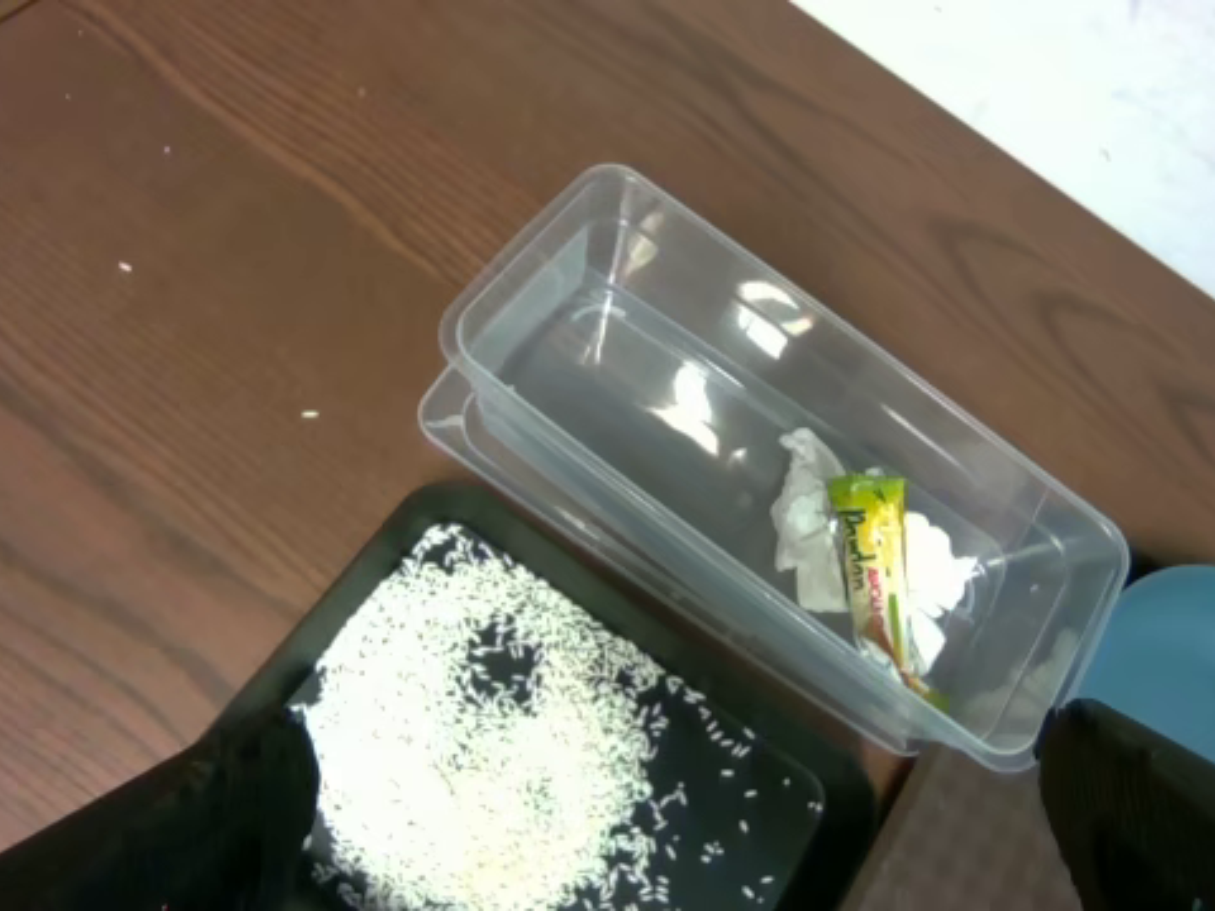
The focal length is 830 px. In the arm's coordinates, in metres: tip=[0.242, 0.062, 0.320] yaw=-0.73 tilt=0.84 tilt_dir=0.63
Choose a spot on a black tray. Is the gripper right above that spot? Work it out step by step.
Black tray: at (813, 843)
Where the gripper would land: (508, 762)
Gap right in the picture ≈ 0.154 m
Gap up in the picture ≈ -0.037 m
Picture right, in the arm's axes = (cos(yaw), sin(yaw)) = (cos(-0.73), sin(-0.73)) = (0.745, -0.667)
Picture up, in the arm's axes = (-sin(yaw), cos(yaw)) = (0.667, 0.745)
Move = gap right × picture right + gap up × picture up = 0.154 × (0.745, -0.667) + (-0.037) × (0.667, 0.745) = (0.090, -0.130) m
Target = tip + move = (0.242, 0.062) + (0.090, -0.130) = (0.332, -0.068) m
Length of the move = √(0.090² + (-0.130)²) = 0.158 m
Lined up (within 0.02 m)? 0.158 ≥ 0.02, so no
